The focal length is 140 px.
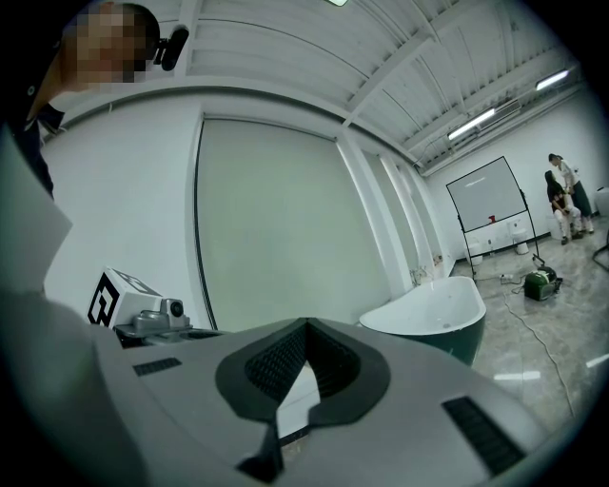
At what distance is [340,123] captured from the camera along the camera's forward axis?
1.608 meters

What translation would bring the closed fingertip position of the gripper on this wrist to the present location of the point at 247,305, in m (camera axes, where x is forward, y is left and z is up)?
(0.690, 0.345, -0.306)

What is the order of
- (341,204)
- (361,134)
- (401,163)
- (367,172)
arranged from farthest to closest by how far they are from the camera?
1. (401,163)
2. (361,134)
3. (367,172)
4. (341,204)

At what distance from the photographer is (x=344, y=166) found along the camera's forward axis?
1.605 meters

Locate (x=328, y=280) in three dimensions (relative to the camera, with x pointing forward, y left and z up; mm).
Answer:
(1088, -175, -262)

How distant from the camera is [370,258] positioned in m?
1.371

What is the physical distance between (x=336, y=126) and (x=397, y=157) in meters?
1.751

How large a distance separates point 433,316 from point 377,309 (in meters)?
0.751

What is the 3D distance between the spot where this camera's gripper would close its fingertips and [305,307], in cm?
92.7

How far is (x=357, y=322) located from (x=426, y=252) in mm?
1665

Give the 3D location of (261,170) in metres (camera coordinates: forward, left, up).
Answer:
(1.067, 0.368, 0.621)

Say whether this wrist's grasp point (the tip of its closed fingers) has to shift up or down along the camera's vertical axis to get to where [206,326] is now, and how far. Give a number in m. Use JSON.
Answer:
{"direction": "down", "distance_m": 0.387}

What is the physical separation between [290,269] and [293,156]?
1086 mm

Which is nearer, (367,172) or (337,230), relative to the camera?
(337,230)

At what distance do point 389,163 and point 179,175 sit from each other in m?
2.903

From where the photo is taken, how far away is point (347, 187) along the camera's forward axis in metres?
1.501

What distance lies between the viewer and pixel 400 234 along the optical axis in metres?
1.788

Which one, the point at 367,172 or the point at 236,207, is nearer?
the point at 236,207

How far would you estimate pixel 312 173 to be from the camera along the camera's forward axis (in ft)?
4.310

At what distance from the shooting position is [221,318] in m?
0.709

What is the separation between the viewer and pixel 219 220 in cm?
83.6

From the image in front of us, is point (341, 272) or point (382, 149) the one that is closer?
point (341, 272)

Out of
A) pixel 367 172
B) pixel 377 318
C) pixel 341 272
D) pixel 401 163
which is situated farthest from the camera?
pixel 401 163

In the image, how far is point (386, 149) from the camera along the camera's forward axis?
2201 millimetres

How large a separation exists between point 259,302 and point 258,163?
1084 millimetres

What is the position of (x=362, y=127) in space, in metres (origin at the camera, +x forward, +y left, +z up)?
(1.859, -0.910, 1.934)

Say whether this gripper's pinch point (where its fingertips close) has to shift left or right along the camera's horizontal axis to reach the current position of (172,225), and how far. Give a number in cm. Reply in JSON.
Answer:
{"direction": "left", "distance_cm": 64.1}
